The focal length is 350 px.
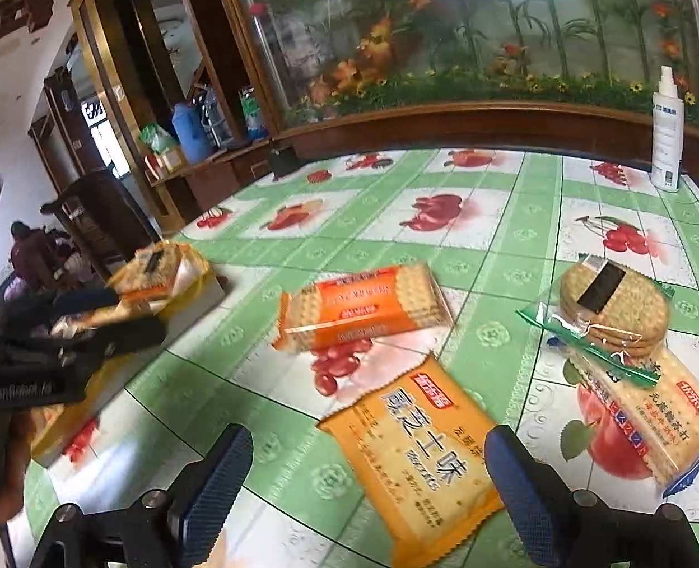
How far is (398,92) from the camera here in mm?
1160

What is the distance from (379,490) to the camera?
0.429ft

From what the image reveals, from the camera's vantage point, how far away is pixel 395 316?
0.223 meters

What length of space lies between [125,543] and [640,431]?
0.659ft

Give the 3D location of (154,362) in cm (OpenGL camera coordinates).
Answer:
(-19.2, -7.0, -29.2)

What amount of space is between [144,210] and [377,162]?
2.194 meters

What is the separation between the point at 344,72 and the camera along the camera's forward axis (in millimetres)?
1175

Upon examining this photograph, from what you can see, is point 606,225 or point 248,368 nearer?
point 248,368

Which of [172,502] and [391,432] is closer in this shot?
[172,502]

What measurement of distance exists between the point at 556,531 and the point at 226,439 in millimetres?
97

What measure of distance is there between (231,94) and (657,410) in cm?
182.4

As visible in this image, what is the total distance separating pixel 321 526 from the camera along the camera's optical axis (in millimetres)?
139

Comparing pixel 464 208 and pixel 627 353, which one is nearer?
pixel 627 353

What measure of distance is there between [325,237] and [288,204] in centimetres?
16.6

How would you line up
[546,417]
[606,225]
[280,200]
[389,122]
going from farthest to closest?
[389,122], [280,200], [606,225], [546,417]

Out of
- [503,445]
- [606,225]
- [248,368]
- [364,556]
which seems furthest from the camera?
[606,225]

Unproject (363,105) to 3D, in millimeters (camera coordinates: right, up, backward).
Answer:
(46, 712, -1234)

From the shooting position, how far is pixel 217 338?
291mm

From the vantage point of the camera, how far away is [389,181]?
47.9cm

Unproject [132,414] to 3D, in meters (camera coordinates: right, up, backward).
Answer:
(-0.192, -0.106, -0.241)

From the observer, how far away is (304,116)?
55.15 inches

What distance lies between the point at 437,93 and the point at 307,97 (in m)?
0.571

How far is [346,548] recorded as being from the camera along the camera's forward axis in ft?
0.416
